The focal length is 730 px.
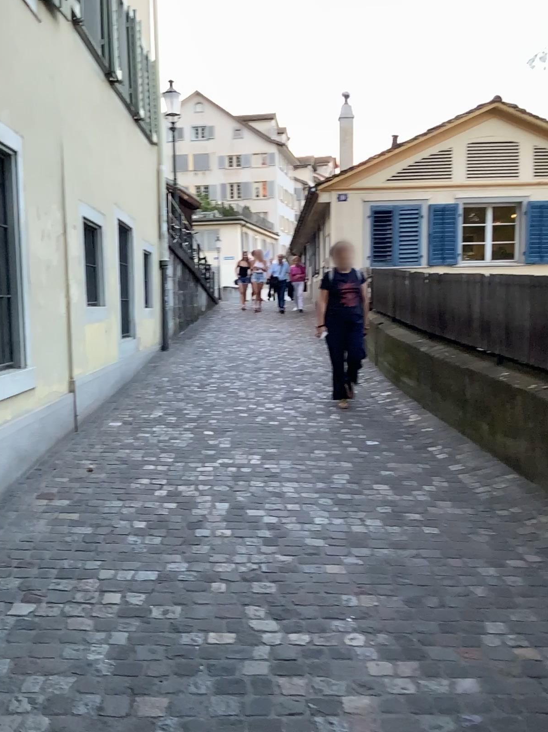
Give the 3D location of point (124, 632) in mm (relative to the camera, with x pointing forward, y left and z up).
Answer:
(2692, 551, -983)

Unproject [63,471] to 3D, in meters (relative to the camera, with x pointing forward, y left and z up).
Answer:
(4.57, 1.32, -0.67)

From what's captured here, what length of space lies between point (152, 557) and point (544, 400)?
2447mm

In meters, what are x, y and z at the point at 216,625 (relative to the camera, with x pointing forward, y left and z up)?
(2.77, 0.22, -0.98)

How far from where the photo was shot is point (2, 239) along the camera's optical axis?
4.54 meters

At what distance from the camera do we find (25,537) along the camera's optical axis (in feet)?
11.6

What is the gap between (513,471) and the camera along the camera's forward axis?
4729 millimetres

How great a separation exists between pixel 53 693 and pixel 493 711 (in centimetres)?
139

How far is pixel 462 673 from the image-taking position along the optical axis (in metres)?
2.51

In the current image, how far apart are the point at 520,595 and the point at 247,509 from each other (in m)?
1.54

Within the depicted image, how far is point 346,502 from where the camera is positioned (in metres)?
4.24

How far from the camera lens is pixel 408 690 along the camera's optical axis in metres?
2.40

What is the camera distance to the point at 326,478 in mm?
4680

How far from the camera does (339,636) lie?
273cm

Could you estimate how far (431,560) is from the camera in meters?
3.45
